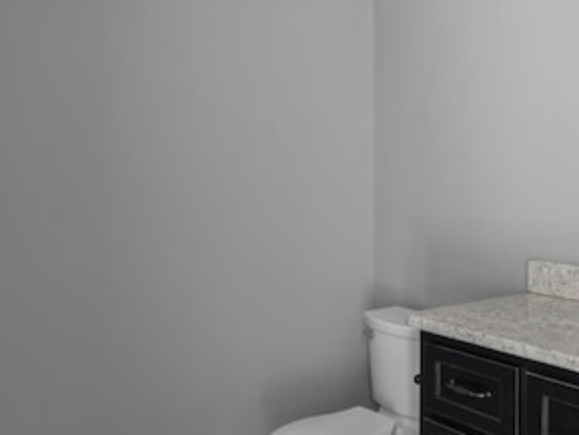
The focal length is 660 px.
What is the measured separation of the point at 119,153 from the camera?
2.36m

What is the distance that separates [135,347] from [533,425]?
1.46 meters

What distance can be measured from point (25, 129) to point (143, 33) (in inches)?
19.7

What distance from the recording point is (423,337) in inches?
68.7

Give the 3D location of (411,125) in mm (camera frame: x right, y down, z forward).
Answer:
(498, -373, 2645)

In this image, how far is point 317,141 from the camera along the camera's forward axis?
2739 mm

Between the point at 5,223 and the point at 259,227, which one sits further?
the point at 259,227

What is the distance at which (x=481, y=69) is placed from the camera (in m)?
2.29

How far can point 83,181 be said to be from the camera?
7.55 ft

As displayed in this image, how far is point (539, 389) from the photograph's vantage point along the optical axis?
1.37m

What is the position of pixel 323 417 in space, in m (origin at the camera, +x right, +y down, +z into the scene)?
(0.13, 0.71, 2.33)

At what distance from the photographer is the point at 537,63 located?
2068 mm

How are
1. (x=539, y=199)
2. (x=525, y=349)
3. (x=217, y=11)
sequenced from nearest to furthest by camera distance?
(x=525, y=349)
(x=539, y=199)
(x=217, y=11)

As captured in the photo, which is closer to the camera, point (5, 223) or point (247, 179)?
point (5, 223)

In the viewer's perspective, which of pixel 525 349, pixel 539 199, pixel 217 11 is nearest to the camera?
pixel 525 349

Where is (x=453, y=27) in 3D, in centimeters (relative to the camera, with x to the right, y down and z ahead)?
(61, -71, 242)

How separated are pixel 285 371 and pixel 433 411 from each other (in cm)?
104

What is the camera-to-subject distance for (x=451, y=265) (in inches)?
96.4

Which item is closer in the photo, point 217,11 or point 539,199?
point 539,199

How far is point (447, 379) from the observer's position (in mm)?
1650

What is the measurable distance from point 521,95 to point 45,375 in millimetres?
1782

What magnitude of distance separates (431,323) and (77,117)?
1.33 metres

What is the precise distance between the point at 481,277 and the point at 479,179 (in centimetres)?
36
